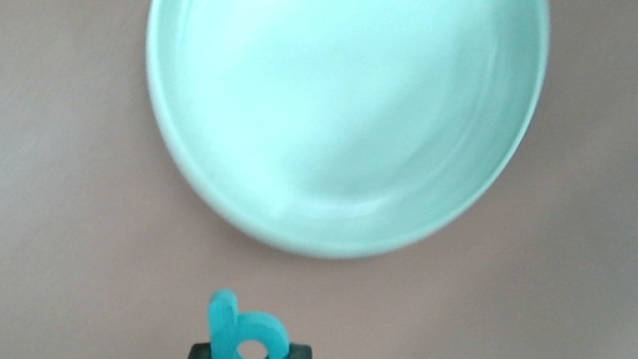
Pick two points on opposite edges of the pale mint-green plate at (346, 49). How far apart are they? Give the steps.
Real size ≈ 19.8 cm
Opposite edges: (149, 78), (543, 78)
Apparent size = 543 − 149 = 394 px
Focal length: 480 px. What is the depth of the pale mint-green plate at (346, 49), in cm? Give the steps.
Distance from the camera = focal length × real size ÷ apparent size = 480 × 19.8 ÷ 394 = 24.1 cm
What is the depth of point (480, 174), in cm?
26.2
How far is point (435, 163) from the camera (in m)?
0.268
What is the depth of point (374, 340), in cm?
30.2
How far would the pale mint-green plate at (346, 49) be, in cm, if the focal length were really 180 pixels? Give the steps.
Distance from the camera = focal length × real size ÷ apparent size = 180 × 19.8 ÷ 394 = 9.0 cm
